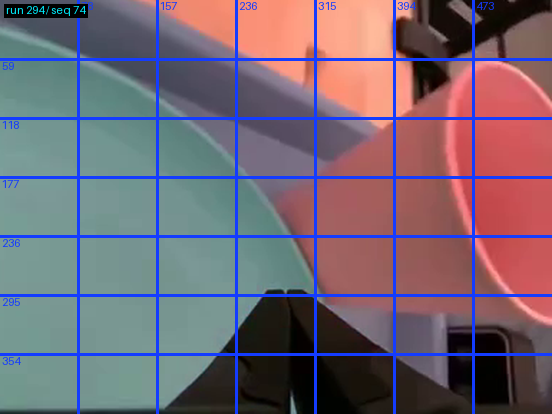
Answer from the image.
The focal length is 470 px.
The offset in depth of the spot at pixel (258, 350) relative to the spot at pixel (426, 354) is -15.9 cm.
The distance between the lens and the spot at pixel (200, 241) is 17.9 cm.
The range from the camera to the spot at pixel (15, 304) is 14.0 cm.
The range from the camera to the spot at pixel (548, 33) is 306.9 cm.
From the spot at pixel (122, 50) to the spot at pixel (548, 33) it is 352.5 cm.
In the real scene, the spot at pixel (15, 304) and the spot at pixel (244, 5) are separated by 18.8 cm, point to point.
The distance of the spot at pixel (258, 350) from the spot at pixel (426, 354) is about 18.4 cm.
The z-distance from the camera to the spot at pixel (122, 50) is 18.7 cm.
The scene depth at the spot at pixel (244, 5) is 24.9 cm.
